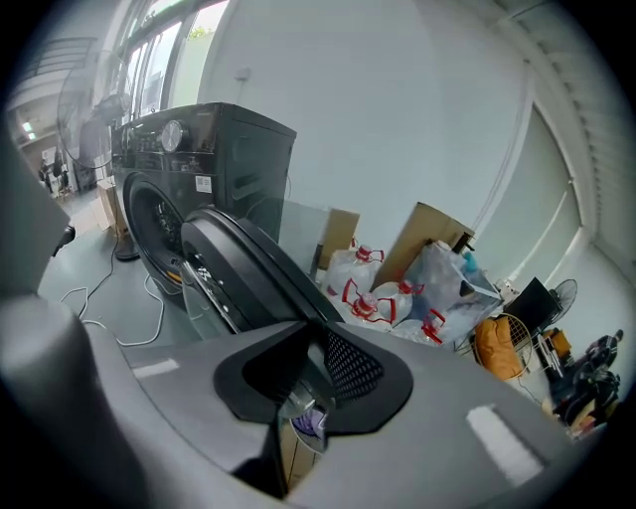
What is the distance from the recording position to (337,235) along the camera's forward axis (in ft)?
3.387

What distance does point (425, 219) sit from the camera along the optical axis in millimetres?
905

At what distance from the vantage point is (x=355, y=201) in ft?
3.044

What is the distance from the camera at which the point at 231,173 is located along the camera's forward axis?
27.2 centimetres

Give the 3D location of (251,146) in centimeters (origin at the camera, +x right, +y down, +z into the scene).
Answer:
(-16.5, -26.0, 30.7)

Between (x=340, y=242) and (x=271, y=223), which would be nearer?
(x=271, y=223)

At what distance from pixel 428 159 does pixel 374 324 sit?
97.4 centimetres

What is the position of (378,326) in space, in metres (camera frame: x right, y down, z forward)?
(0.204, 0.257, 0.468)

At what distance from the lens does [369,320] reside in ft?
1.520

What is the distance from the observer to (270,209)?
60.5 centimetres

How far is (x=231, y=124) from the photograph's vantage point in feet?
0.680

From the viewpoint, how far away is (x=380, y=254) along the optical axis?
0.803m

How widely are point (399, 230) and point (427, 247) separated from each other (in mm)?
244

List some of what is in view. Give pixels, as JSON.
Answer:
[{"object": "door", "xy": [239, 269]}]

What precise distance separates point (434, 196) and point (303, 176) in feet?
2.877

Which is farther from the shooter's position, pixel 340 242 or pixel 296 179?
pixel 340 242

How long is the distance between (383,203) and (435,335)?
31.60 inches

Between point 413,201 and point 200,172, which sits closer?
point 200,172
